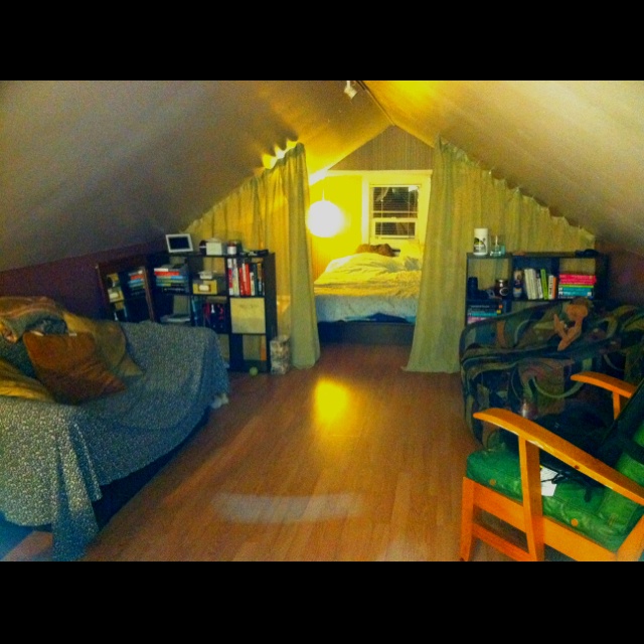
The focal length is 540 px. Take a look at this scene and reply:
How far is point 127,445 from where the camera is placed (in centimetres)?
259

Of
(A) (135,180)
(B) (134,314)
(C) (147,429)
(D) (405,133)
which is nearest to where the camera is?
(C) (147,429)

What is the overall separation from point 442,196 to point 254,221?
5.48 feet

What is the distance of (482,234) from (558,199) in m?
0.68

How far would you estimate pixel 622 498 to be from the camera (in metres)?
1.81

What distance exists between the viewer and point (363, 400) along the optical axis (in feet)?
13.4

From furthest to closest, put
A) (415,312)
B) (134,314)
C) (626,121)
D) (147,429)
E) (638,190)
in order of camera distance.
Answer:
1. (415,312)
2. (134,314)
3. (147,429)
4. (638,190)
5. (626,121)

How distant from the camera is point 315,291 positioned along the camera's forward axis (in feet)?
18.4

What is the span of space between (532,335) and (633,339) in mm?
822

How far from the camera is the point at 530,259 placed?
450 cm

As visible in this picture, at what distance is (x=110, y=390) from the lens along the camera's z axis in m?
3.06

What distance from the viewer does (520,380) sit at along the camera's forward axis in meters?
3.05

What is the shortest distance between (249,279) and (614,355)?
9.47 feet

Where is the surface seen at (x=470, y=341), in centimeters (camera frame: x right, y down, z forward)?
(110, 15, 400)

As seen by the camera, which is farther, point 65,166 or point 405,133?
point 405,133

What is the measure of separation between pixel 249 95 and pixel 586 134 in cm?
187

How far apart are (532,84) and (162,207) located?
3.13m

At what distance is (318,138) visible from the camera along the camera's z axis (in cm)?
503

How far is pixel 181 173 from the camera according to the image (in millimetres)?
3799

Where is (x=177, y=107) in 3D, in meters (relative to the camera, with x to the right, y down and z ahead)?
(-0.73, -1.09, 2.74)

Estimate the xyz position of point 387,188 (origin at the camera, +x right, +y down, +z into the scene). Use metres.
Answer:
(0.88, -1.77, 7.19)
